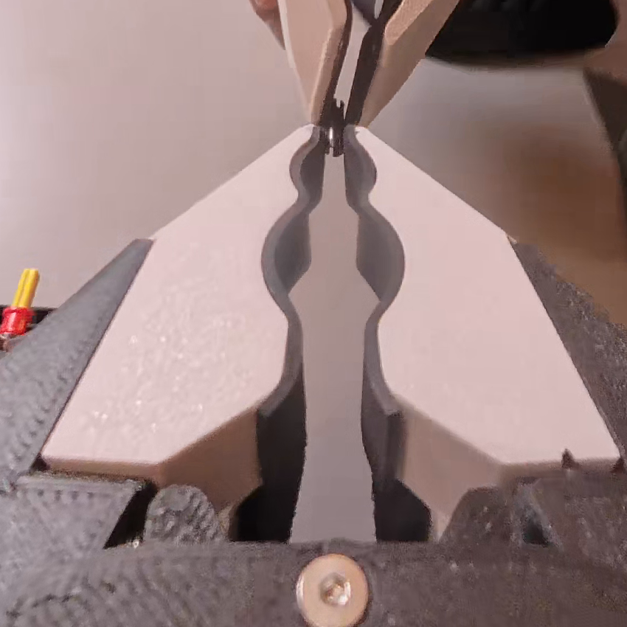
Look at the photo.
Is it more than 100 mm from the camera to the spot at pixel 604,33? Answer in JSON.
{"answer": true}
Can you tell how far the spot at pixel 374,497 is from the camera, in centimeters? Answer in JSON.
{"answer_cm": 19.5}
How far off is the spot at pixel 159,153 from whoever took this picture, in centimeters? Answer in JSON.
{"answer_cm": 23.5}
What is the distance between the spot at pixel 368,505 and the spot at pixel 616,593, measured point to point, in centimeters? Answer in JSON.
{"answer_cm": 14.4}
